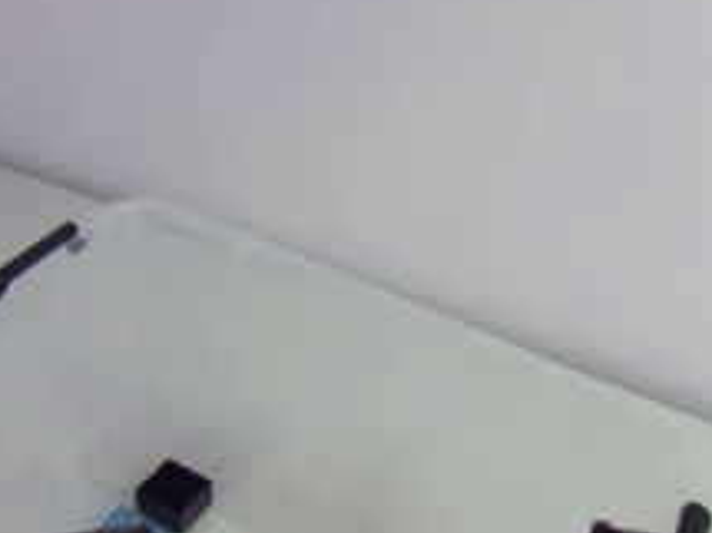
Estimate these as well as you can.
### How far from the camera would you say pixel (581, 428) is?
Pixel (581, 428) sits about 49.5 centimetres away.

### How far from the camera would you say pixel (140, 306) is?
Pixel (140, 306) sits about 35.8 centimetres away.

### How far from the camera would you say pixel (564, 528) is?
Pixel (564, 528) sits about 42.6 centimetres away.

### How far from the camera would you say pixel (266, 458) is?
Pixel (266, 458) sits about 43.8 centimetres away.

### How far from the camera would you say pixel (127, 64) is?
Pixel (127, 64) sits about 58.8 centimetres away.

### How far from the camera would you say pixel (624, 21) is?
Pixel (624, 21) sits about 42.0 centimetres away.

